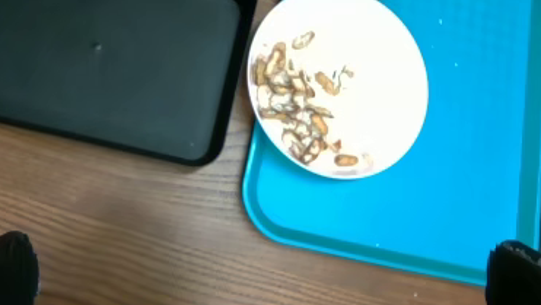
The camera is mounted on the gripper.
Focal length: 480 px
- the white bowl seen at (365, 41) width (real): 7.3in
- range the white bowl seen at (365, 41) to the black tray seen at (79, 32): 10.9in
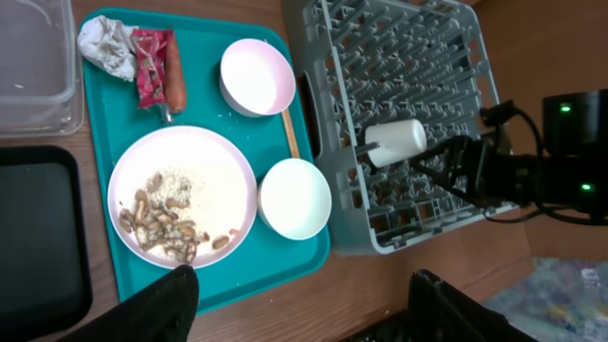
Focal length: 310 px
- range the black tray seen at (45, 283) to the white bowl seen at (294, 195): 12.4in
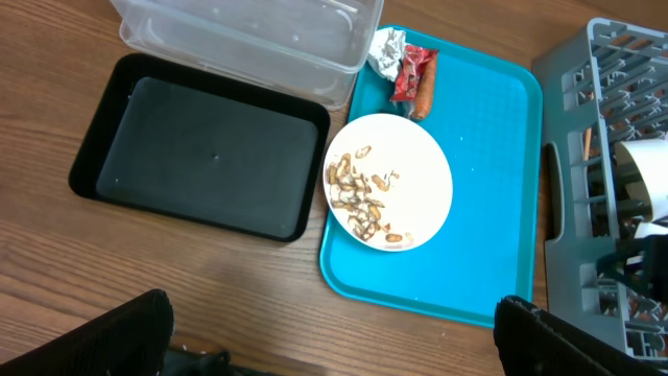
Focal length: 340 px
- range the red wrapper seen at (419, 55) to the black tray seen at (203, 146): 13.2in
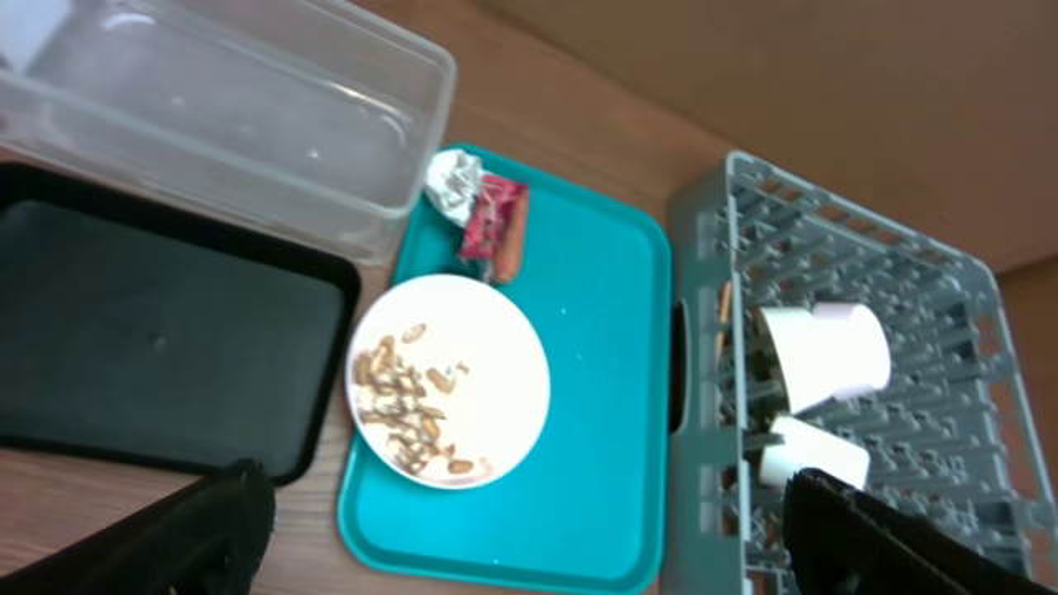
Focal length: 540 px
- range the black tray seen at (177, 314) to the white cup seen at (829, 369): 23.1in
